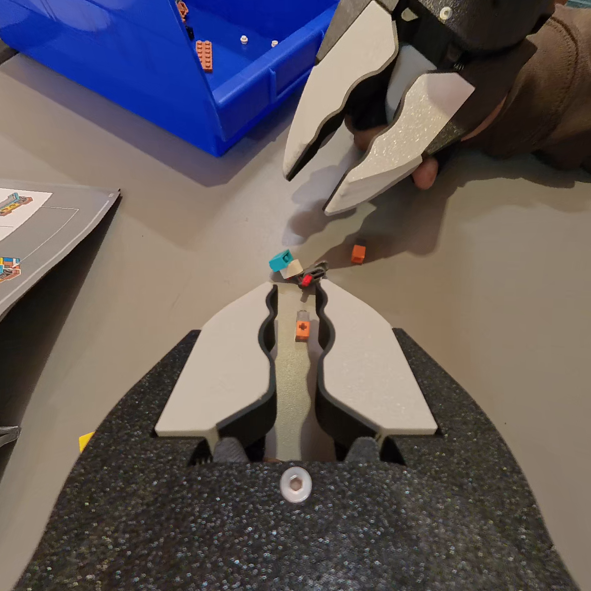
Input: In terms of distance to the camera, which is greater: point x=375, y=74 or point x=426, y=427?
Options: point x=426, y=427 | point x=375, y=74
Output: point x=375, y=74
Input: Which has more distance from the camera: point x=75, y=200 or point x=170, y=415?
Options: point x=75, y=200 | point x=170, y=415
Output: point x=75, y=200
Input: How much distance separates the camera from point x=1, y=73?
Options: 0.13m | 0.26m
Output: 0.26m
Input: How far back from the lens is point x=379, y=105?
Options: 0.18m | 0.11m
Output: 0.18m
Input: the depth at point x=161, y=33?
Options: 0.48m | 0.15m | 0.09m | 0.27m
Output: 0.15m
